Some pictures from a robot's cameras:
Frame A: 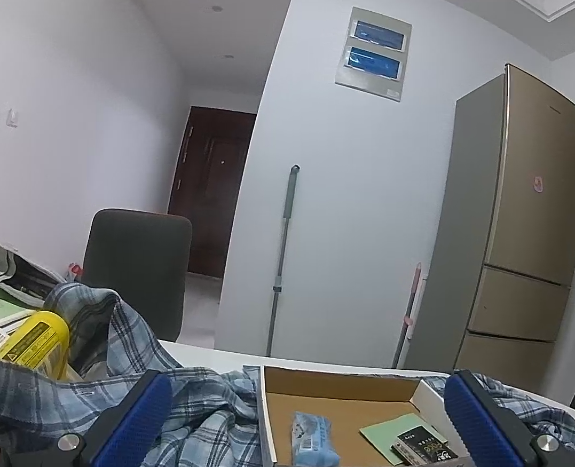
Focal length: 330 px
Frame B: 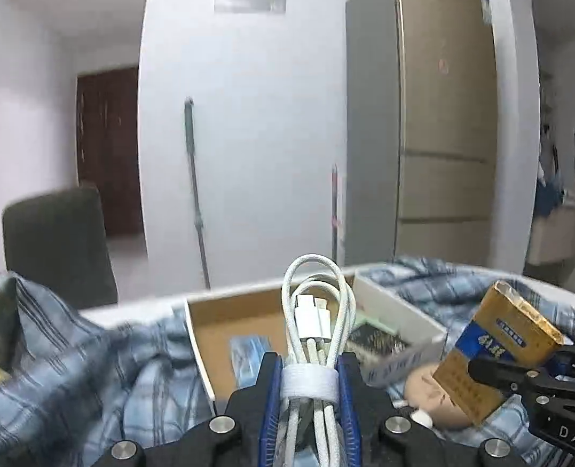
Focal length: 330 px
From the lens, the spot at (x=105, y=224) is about 369.0 cm away.
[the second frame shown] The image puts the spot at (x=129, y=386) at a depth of 25.1 cm.
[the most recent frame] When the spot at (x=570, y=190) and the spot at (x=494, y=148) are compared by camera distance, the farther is the spot at (x=570, y=190).
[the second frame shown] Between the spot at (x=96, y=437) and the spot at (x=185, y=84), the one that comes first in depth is the spot at (x=96, y=437).
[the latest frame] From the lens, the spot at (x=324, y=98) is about 146.8 cm away.
